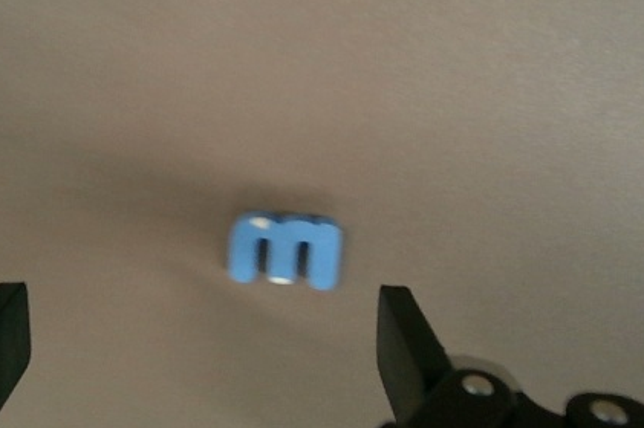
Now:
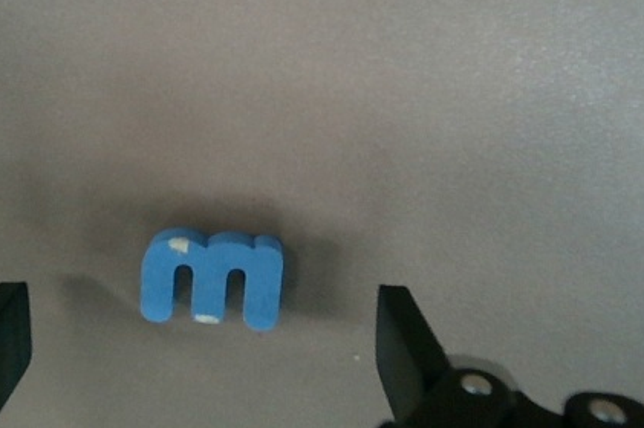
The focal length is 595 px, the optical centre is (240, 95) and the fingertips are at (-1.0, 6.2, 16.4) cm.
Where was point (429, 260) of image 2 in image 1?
[454, 238]
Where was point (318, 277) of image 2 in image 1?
[368, 249]
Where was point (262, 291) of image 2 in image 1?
[324, 259]
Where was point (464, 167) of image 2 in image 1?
[480, 164]
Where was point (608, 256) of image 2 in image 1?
[598, 235]
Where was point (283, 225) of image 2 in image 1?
[340, 208]
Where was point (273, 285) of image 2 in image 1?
[332, 254]
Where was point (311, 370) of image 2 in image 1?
[363, 323]
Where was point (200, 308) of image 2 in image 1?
[275, 272]
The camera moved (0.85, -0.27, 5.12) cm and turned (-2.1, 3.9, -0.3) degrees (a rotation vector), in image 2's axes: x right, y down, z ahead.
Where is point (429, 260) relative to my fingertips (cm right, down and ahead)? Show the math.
Match in image 1: (454, 238)
Lens distortion: small
Without the rotation = (454, 238) rotated by (2.1, -3.9, 0.3) degrees = (407, 213)
Disparity in y = 213 − 260 = -47 px
Pixels from centre = 213 − 95 = 118 px
Depth = (focal length × move down − pixels from centre × move ahead) ÷ disparity = (595 × (-0.27) − 118 × 5.12) ÷ (-47) = (-160.65 − 604.16) ÷ (-47) = -764.81 ÷ (-47) = 16.3 cm
Right of the camera = (x − centre x) × depth ÷ focal length = (429 − 240) × 16.3 ÷ 595 = 5.2 cm
Down from the camera = (y − centre y) × depth ÷ focal length = (260 − 95) × 16.3 ÷ 595 = 4.5 cm
From the fingertips = (right, down, depth) − fingertips = (5.2, 4.5, 16.3) − (-1.0, 6.2, 16.4) = (6.2, -1.7, -0.1) cm
Between the fingers? no
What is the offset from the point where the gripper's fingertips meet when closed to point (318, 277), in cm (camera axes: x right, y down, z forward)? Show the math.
Match in image 1: (368, 249)
Lens distortion: small
Without the rotation = (368, 249) rotated by (2.1, -3.9, 0.3) degrees = (325, 225)
Disparity in y = 225 − 277 = -52 px
Pixels from centre = 225 − 95 = 130 px
Depth = (focal length × move down − pixels from centre × move ahead) ÷ disparity = (595 × (-0.27) − 130 × 5.12) ÷ (-52) = (-160.65 − 665.6) ÷ (-52) = -826.25 ÷ (-52) = 15.9 cm
Right of the camera = (x − centre x) × depth ÷ focal length = (318 − 240) × 15.9 ÷ 595 = 2.1 cm
Down from the camera = (y − centre y) × depth ÷ focal length = (277 − 95) × 15.9 ÷ 595 = 4.9 cm
From the fingertips = (right, down, depth) − fingertips = (2.1, 4.9, 15.9) − (-1.0, 6.2, 16.4) = (3.1, -1.3, -0.5) cm
Between the fingers? maybe
